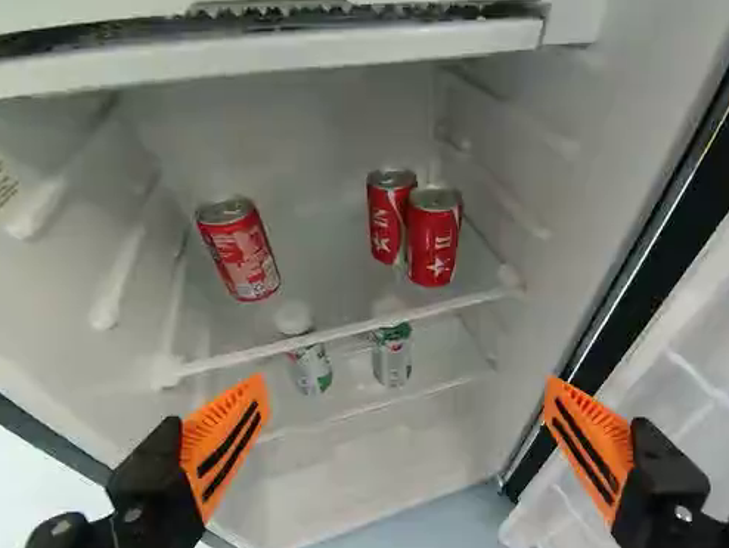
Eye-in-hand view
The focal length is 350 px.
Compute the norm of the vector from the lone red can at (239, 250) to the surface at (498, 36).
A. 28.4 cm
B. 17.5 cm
A. 28.4 cm
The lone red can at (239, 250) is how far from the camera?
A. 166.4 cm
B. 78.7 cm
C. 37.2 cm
C. 37.2 cm
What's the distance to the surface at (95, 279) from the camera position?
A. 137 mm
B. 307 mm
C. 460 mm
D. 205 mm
B. 307 mm
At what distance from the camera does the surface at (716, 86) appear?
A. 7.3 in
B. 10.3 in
A. 7.3 in
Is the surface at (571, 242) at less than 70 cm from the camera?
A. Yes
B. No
A. Yes
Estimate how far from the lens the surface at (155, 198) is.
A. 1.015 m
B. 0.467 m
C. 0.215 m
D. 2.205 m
B. 0.467 m
